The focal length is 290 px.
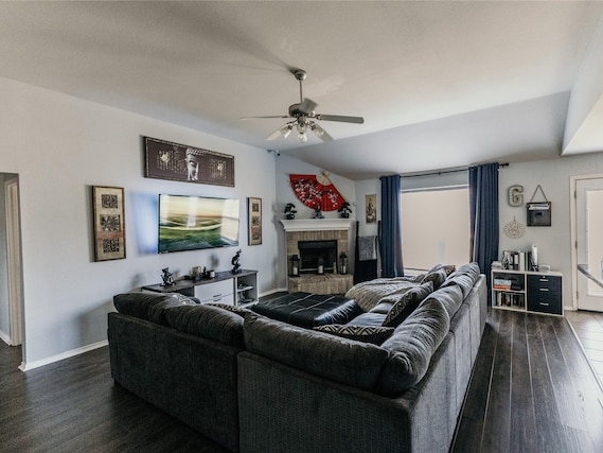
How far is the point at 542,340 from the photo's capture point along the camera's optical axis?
11.0 ft

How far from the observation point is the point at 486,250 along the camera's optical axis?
197 inches

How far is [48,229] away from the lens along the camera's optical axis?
331 cm

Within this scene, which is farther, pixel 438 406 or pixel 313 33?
pixel 313 33

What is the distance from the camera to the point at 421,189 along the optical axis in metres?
5.89

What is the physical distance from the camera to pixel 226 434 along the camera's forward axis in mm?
1871

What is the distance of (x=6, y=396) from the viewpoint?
2629mm

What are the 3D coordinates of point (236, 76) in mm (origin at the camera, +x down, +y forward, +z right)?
(-1512, 3006, -647)

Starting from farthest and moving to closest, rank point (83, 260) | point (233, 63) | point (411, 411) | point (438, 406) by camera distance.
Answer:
point (83, 260) → point (233, 63) → point (438, 406) → point (411, 411)

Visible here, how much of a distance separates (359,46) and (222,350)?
8.41 ft

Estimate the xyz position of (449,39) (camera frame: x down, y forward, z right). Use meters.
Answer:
(-1.52, 2.33, 1.21)

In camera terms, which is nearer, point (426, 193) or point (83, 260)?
point (83, 260)

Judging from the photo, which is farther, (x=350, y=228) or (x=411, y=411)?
(x=350, y=228)

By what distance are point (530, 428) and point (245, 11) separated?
3.49 metres

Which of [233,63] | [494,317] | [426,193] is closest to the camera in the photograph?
[233,63]

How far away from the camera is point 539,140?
13.5 ft

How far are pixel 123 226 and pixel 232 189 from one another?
6.42 ft

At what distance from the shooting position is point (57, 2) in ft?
6.59

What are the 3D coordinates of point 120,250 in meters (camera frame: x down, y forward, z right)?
(0.31, 3.86, -2.30)

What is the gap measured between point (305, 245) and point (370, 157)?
2.25 m

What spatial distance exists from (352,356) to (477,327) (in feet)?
7.53

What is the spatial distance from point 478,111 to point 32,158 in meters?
5.31

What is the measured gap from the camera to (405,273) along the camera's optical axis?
617 centimetres
